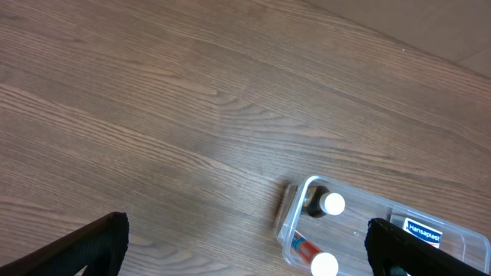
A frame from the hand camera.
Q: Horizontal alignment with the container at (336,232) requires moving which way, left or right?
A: Measured against the claw, the container lies right.
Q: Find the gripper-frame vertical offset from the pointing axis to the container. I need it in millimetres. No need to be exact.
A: In the wrist camera image, the vertical offset of the container from the gripper's pointing line is 285 mm down.
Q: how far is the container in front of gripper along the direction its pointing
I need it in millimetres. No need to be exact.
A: The fingertips would come level with the container after a forward move of 264 mm.
